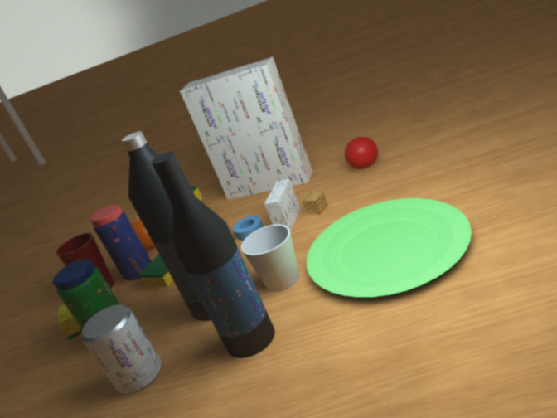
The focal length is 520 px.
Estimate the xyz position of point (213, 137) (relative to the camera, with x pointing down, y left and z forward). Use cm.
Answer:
(-15.8, 14.3, 115.2)

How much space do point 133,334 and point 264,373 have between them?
0.628 ft

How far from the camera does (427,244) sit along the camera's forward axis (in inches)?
31.88

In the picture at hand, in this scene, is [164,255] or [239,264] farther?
[164,255]

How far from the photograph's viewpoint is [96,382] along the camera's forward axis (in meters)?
0.80

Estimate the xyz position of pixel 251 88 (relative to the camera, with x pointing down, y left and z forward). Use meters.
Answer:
(-0.247, 0.055, 1.073)

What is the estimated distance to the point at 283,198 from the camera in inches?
38.94

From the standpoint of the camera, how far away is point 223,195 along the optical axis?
126.4 cm

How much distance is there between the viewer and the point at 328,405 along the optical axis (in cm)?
61.3

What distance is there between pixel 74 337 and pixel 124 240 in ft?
0.64

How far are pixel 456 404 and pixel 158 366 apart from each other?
421mm

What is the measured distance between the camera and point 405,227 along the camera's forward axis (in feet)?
2.85

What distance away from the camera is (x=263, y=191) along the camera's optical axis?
119.7 centimetres

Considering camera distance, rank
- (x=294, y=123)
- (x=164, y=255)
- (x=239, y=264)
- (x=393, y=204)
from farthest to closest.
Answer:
(x=294, y=123)
(x=393, y=204)
(x=164, y=255)
(x=239, y=264)

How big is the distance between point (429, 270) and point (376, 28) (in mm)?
1788

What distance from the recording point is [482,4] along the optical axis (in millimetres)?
2010

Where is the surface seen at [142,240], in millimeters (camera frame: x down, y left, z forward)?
(67, 286, 1096)

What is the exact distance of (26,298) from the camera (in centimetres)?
114.5

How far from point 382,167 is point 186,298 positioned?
1.662ft

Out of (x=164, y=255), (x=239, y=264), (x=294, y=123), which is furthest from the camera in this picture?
(x=294, y=123)

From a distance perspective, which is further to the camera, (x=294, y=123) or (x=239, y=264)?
(x=294, y=123)

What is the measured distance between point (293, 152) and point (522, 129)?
462 mm
